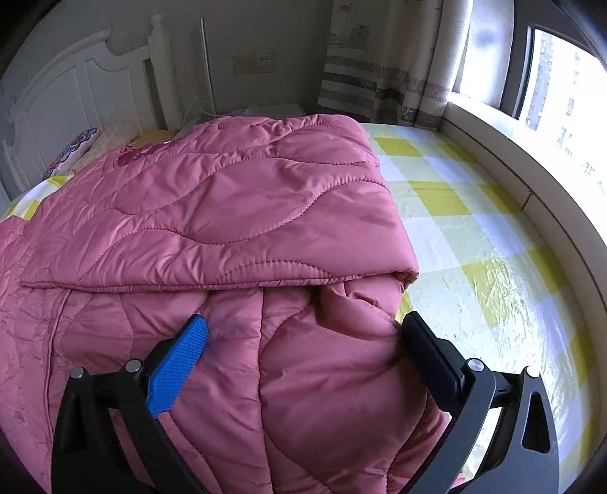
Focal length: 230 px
- Estimate, in the real 3D scene, the distance from the bed seen at x=474, y=236 to the wall socket seen at x=254, y=63.
- 41.6 inches.
- quick check: the pink quilted jacket seen at x=235, y=213 or the wall socket seen at x=254, y=63 closer to cam?
- The pink quilted jacket.
- depth of the bed seen at x=474, y=236
- 7.6 inches.
- Who is nearer to the camera, point x=307, y=294 or point x=351, y=441?
- Point x=351, y=441.
- If you measured from the camera, would point x=225, y=206 or the striped curtain seen at x=379, y=76 be closer?
- Point x=225, y=206.
- State how much farther from the camera point x=488, y=203 is than point x=448, y=391.
- 6.6 inches.
